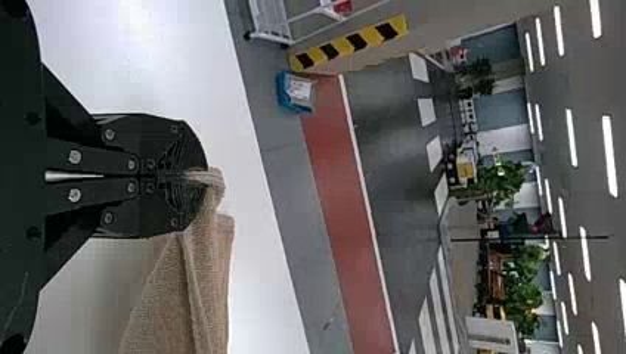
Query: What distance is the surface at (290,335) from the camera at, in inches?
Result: approximately 20.6in
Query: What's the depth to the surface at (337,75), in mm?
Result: approximately 2964mm
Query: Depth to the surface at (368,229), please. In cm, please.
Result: approximately 309.7cm
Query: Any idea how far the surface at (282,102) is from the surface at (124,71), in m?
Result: approximately 1.706m
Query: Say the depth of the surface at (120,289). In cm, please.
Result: approximately 31.9cm
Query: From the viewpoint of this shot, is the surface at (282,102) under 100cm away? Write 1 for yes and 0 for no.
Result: 0
